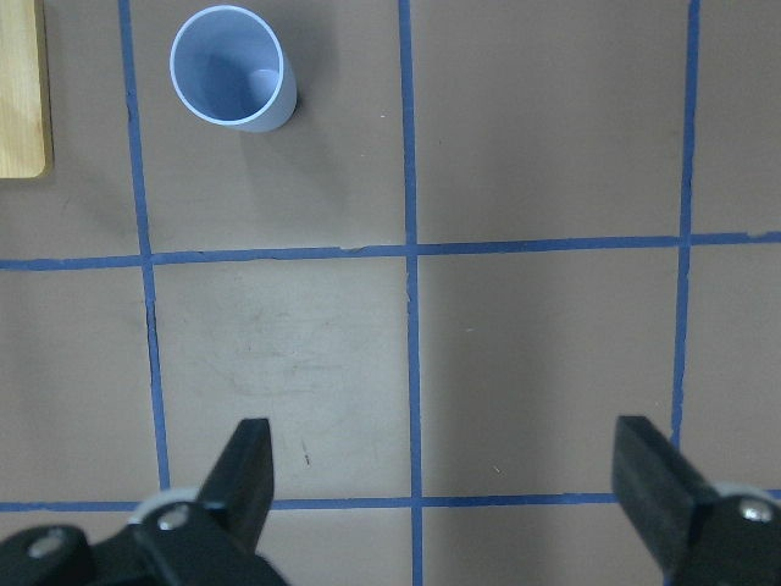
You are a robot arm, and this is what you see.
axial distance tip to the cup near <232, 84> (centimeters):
35.1
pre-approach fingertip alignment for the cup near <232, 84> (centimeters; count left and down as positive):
[16.0, -14.2]
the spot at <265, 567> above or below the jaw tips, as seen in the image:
below
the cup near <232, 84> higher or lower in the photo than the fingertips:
higher
